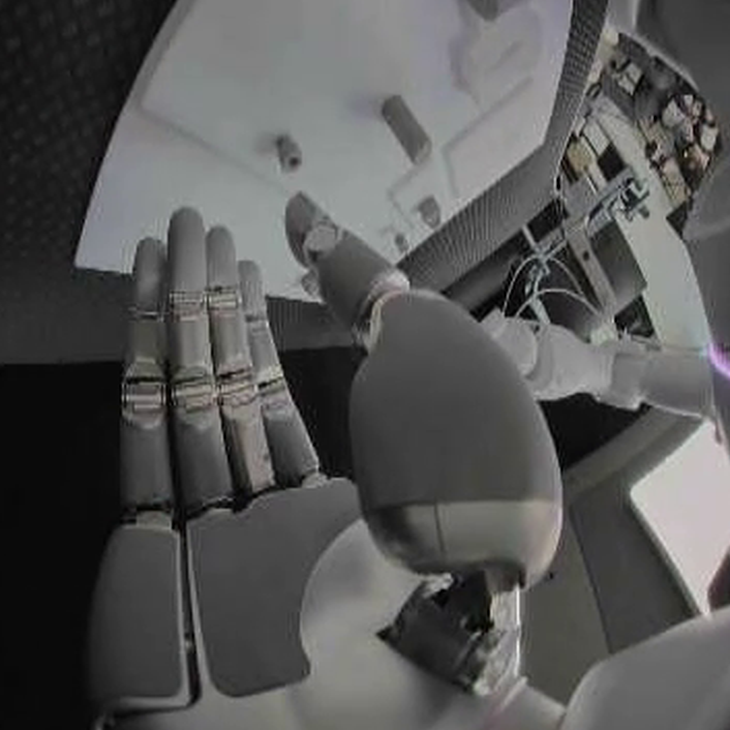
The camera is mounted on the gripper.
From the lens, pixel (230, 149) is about 11.9 centimeters away.
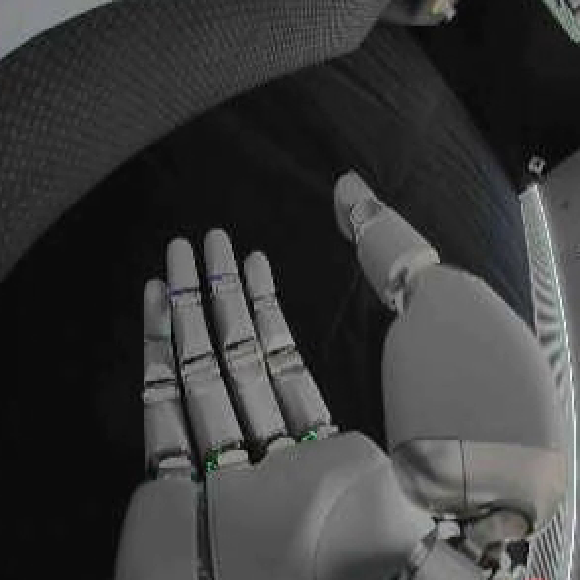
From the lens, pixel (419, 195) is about 118.2 centimeters away.
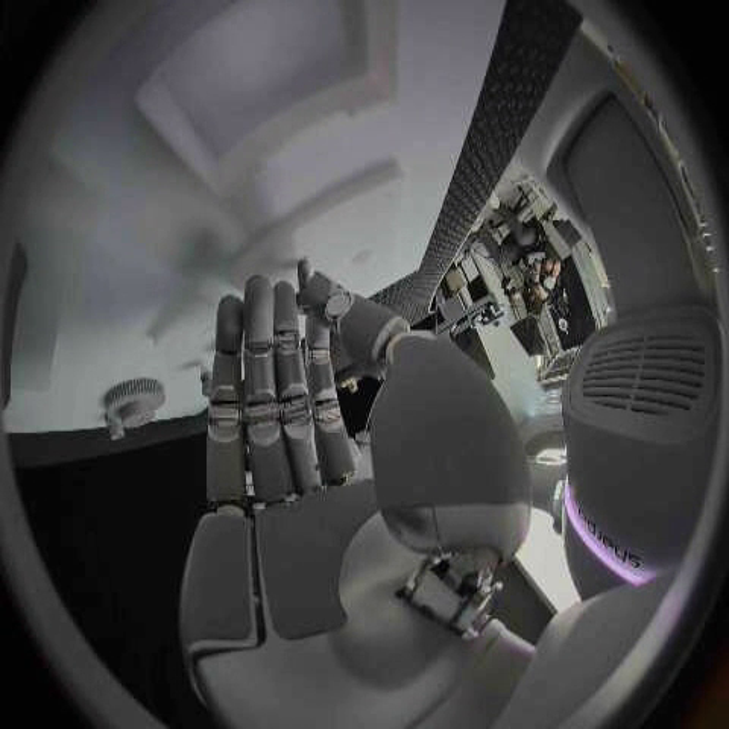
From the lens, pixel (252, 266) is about 10.4 centimeters away.
